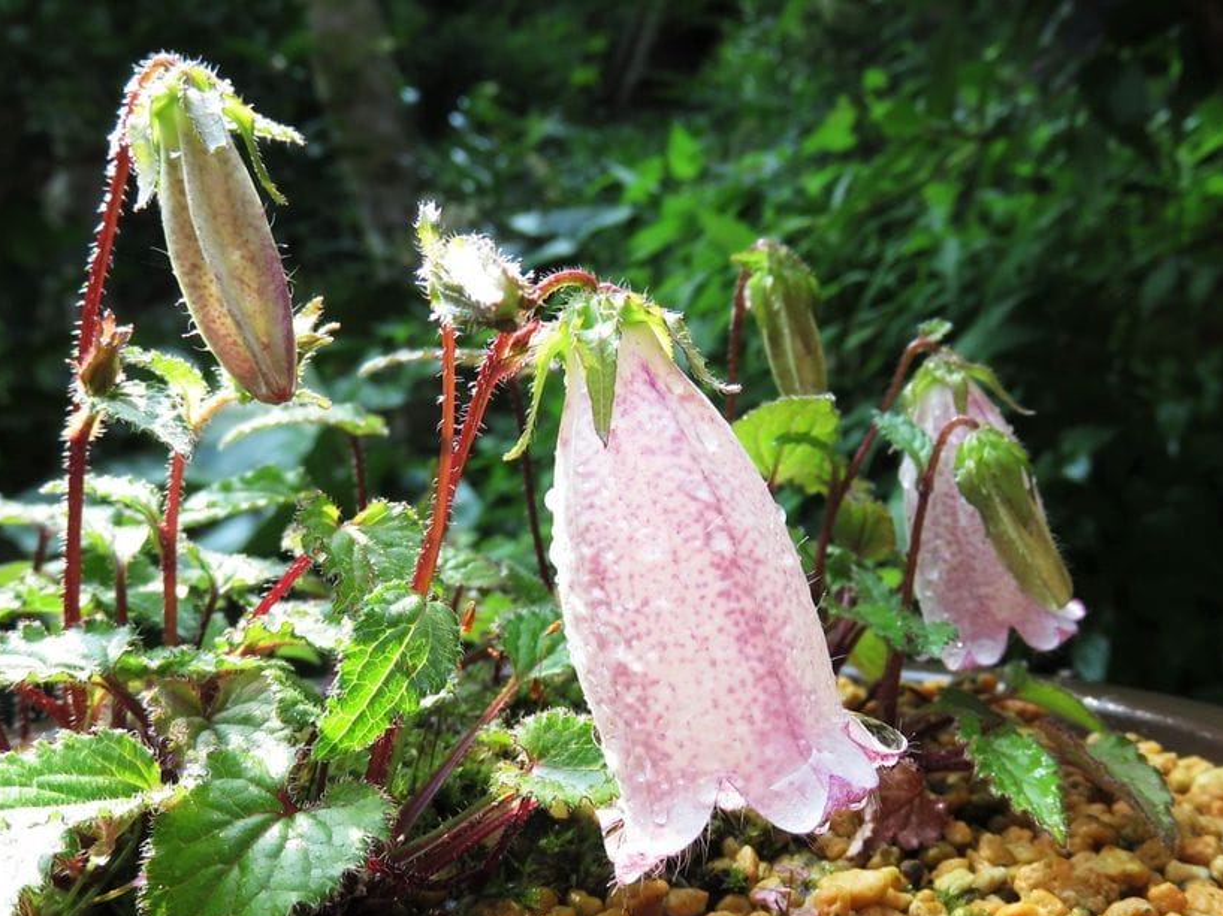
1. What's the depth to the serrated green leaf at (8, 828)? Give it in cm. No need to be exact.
15
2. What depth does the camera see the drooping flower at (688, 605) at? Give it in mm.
148
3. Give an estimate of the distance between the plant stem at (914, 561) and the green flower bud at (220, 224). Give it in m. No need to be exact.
0.10
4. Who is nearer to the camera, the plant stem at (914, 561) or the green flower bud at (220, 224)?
green flower bud
